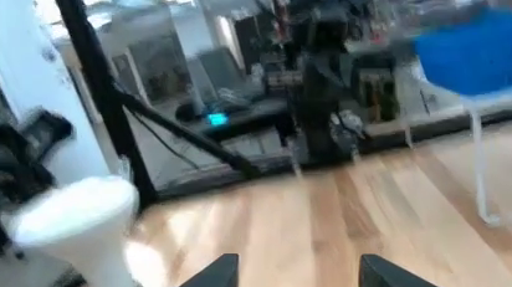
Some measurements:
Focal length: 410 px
Prompt: Forward gap along the approach axis between gripper tips and the blue basket at (482, 56)? I need it in inches. Digits only.
Response: 11.9

Prompt: The blue basket at (482, 56), left of the hand or right of it?
Response: right

Prompt: in gripper-cam coordinates, is the blue basket at (482, 56) an up move or a down move?
Response: up

